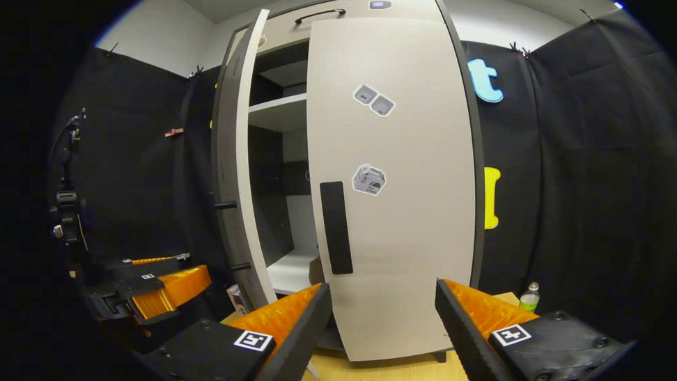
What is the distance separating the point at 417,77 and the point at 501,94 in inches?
35.51

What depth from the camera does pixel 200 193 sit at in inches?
36.20

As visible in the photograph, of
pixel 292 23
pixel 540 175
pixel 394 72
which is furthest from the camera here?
pixel 540 175

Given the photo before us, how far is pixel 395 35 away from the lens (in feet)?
0.981

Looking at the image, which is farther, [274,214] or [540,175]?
[540,175]

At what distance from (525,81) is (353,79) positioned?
1.182 meters

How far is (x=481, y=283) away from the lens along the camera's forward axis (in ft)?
2.954

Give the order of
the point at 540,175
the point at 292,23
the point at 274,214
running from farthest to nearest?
the point at 540,175 > the point at 274,214 > the point at 292,23

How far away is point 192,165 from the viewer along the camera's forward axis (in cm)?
92.1

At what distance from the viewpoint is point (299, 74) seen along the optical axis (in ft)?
1.893

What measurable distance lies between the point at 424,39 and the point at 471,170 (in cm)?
28.5

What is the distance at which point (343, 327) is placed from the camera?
1.181 ft

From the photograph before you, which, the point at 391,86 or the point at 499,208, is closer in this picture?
the point at 391,86

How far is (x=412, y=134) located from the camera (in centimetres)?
31.4

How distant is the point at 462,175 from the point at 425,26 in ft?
1.103

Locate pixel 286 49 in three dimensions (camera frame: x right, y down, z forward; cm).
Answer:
(-13.1, -34.5, 39.3)

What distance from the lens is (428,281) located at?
0.333m

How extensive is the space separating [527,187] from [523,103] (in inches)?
20.18

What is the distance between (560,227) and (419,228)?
96.0 cm

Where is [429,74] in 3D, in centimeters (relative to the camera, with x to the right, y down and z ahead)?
(14.2, -22.0, 30.0)

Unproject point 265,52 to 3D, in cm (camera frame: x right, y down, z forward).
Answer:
(-18.0, -33.9, 38.9)

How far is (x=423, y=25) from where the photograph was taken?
0.958ft
